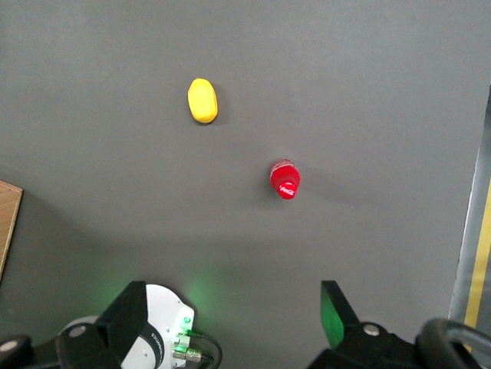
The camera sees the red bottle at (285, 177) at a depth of 44.9 cm.
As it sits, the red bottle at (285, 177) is 18.3 cm tall.
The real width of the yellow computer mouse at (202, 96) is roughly 5.1 cm.
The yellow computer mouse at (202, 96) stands 4.1 cm high.
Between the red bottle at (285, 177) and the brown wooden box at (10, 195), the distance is 58.5 cm.
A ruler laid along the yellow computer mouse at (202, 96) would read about 8.3 cm.
